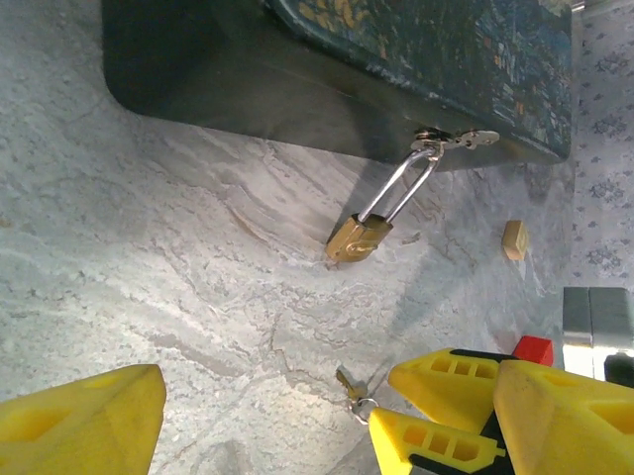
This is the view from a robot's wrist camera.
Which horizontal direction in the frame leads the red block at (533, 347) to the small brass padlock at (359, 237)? left
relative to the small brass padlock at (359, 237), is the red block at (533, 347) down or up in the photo down
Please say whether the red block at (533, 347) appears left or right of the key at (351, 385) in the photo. right
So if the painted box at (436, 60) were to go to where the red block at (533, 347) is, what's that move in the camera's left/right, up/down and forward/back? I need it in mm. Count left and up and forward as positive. (-193, -171, 288)
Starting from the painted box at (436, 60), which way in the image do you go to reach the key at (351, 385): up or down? down
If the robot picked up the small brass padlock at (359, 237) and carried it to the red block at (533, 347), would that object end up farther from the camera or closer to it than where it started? farther
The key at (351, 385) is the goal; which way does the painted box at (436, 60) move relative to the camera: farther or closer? farther
